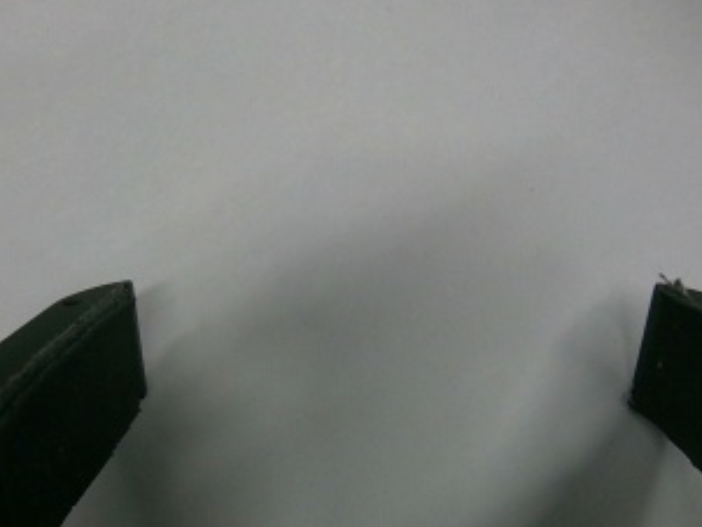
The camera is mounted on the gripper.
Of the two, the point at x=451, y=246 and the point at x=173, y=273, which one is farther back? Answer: point at x=451, y=246
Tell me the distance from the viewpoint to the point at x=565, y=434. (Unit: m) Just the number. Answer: 0.090
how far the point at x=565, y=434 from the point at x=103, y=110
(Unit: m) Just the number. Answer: 0.140
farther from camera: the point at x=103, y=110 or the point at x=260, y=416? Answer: point at x=103, y=110
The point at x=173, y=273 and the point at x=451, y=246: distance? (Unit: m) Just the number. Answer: 0.066
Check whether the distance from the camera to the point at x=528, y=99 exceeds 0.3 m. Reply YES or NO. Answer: NO
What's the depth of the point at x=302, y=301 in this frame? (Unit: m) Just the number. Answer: 0.120
